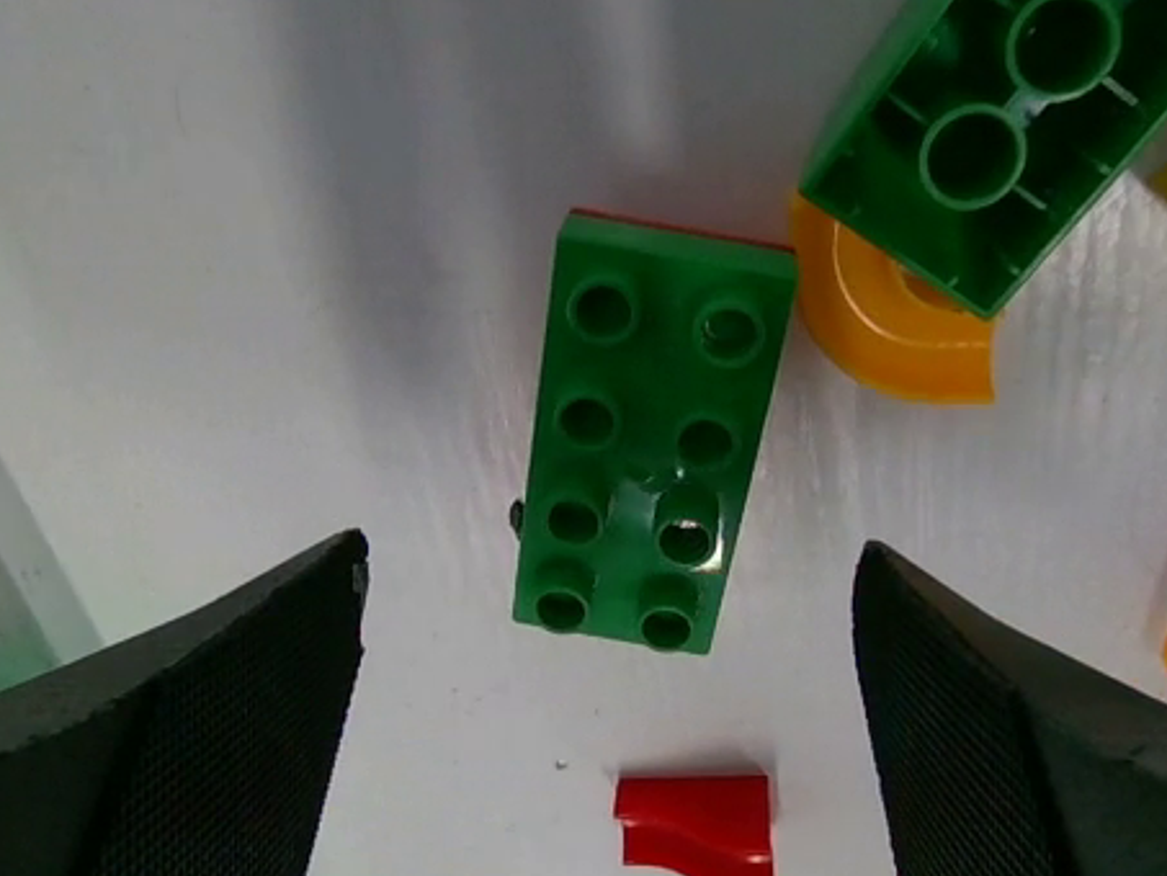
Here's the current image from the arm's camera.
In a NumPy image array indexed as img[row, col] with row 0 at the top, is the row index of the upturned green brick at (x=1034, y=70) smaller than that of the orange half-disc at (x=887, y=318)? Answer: yes
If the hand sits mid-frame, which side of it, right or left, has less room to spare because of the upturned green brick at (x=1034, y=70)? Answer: right
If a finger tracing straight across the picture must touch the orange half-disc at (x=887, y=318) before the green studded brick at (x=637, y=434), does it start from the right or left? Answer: right
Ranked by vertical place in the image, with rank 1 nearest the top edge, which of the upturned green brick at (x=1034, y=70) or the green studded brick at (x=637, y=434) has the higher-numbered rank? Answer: the green studded brick
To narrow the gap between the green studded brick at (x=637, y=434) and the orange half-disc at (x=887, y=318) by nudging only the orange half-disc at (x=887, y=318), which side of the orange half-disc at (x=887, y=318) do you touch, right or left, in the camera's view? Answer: right
